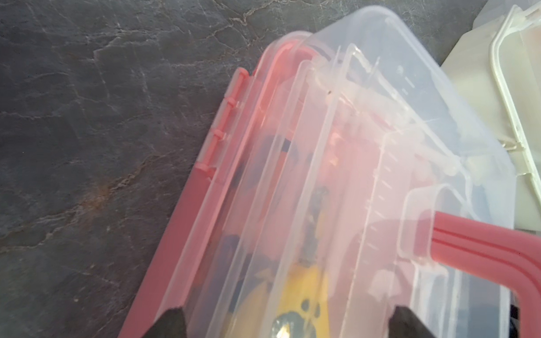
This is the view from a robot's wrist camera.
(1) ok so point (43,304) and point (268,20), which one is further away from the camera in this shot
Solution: point (268,20)
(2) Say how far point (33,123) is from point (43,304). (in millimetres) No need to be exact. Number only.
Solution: 83
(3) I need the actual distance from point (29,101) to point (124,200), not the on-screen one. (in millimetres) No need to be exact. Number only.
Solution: 64
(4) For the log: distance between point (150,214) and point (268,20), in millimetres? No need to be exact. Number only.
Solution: 163
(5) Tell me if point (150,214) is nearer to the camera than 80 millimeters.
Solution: No
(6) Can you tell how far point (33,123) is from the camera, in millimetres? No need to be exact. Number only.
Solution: 150
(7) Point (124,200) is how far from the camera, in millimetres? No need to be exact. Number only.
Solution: 170
